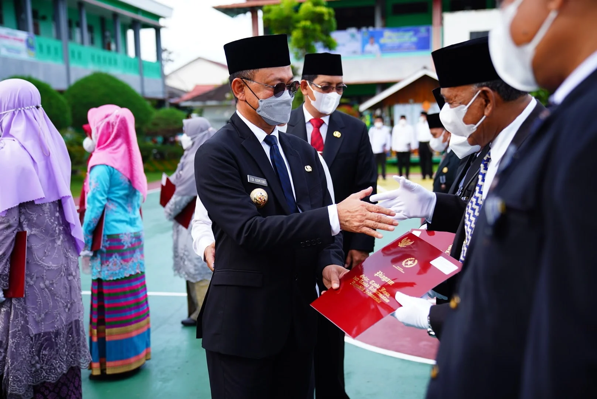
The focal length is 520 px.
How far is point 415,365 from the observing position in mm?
3760

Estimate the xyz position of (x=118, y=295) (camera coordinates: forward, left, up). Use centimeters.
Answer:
(382, 132, -70)

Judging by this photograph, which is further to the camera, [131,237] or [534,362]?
[131,237]

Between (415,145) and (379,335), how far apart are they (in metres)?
13.5

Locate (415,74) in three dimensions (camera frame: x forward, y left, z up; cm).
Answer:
(1905, -426, 456)

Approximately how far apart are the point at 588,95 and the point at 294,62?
79.8ft

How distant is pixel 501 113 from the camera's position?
1735 millimetres

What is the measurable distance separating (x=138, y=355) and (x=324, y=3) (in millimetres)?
17971

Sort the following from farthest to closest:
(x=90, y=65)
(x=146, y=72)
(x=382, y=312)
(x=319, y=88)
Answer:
(x=146, y=72)
(x=90, y=65)
(x=319, y=88)
(x=382, y=312)

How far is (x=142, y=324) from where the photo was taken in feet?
12.9

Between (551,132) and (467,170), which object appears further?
(467,170)

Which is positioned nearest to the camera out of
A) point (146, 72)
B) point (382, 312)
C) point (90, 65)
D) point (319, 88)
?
point (382, 312)

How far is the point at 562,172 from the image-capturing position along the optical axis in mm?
749

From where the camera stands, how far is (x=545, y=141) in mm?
811

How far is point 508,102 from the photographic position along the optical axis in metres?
1.72

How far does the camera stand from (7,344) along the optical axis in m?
2.82

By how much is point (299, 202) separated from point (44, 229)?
1.60m

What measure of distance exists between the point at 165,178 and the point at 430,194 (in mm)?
3147

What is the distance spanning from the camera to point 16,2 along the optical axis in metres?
20.5

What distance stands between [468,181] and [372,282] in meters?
0.60

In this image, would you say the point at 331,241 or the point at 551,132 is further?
the point at 331,241

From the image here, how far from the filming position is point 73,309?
3.11 m

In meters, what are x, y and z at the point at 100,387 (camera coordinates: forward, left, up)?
(3.67, 1.39, -1.32)
